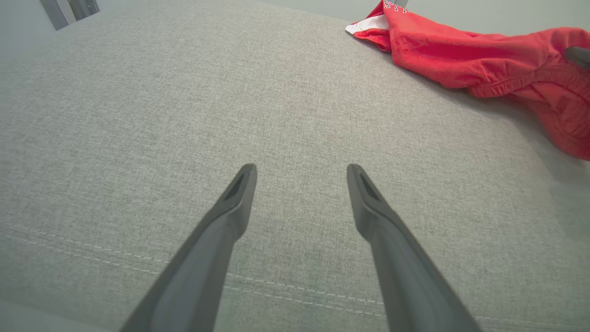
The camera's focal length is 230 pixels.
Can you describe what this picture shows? A wrist-camera view of two dark gripper fingers over a grey fabric surface, with a crumpled red garment at the upper right.
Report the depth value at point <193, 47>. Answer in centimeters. About 25.3 cm
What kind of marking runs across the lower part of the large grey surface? Two pale lines of stitching
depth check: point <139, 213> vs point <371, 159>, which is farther Point <371, 159>
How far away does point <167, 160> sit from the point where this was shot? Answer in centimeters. About 16.6 cm
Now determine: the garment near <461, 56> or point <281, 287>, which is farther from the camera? The garment near <461, 56>
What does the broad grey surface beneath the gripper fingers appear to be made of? Woven fabric
